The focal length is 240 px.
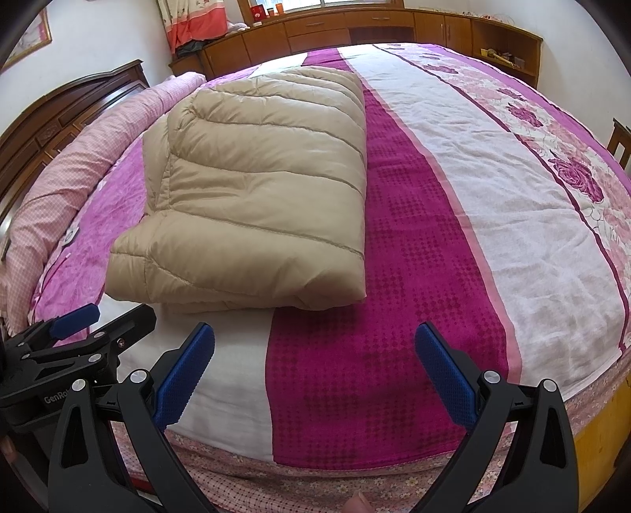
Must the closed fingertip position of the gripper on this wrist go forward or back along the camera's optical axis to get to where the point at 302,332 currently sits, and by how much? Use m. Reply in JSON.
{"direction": "forward", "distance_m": 0.048}

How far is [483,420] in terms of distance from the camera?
1.69 inches

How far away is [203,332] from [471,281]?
0.198 metres

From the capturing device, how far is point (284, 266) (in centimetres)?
13.5

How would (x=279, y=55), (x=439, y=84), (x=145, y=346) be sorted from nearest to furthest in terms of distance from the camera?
(x=145, y=346)
(x=439, y=84)
(x=279, y=55)

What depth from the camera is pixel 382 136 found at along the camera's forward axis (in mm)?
327

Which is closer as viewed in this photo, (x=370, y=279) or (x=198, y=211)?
(x=198, y=211)

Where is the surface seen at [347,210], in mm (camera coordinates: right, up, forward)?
(22, 30, 152)

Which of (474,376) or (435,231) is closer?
(474,376)

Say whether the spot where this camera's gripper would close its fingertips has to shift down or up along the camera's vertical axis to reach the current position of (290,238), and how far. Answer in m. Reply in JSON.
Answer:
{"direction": "up", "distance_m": 0.048}

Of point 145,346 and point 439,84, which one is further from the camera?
point 439,84

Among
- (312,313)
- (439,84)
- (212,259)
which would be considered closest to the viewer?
(212,259)

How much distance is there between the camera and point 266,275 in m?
0.137

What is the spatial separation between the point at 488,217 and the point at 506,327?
4.76 inches

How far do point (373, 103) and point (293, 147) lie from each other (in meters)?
0.352

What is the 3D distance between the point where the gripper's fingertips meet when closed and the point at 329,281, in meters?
0.026

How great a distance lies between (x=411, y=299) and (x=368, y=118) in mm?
342

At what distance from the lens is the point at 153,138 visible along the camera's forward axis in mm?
206

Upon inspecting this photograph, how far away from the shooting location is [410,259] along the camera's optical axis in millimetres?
200

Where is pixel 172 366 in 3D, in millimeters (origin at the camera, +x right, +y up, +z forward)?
(-52, -40, 73)

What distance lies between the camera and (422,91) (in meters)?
0.409

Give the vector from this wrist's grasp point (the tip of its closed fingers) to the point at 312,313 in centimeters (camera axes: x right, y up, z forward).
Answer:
(-0.2, -0.6, 5.5)

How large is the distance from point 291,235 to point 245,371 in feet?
0.374

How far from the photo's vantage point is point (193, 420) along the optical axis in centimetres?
16.2

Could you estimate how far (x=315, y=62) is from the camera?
2.607 feet

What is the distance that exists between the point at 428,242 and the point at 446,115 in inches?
11.79

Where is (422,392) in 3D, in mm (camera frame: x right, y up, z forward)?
(77, -94, 140)
